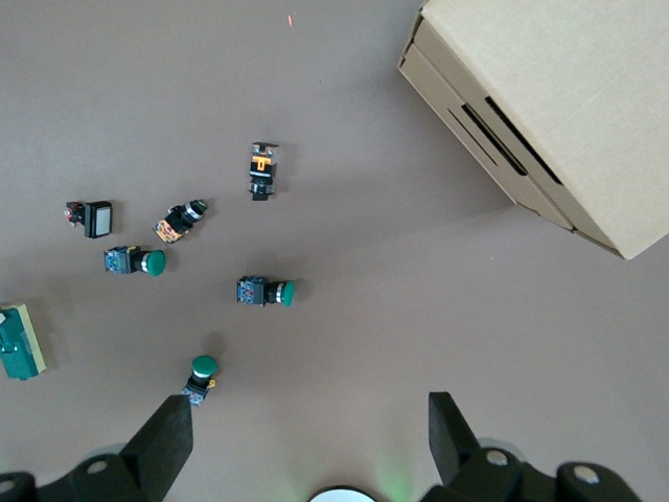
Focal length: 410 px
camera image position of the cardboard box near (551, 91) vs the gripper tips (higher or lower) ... higher
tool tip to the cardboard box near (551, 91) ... 10.2in
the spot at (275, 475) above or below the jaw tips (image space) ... below
